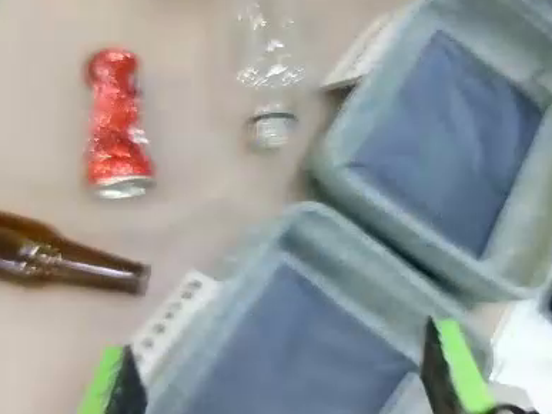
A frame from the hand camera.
Input: Point (288, 36) is how far from the camera? Answer in centimetres.
Output: about 49.8 centimetres
Input: Estimate depth: point (260, 339). Answer in centimetres.
Output: about 42.3 centimetres
Input: I'm trying to figure out if point (314, 126) or point (93, 206) is closer to the camera. Which?
Output: point (93, 206)
Input: Along the viewing direction, how far away is point (411, 184)? Answer in centimetres.
Output: about 48.6 centimetres
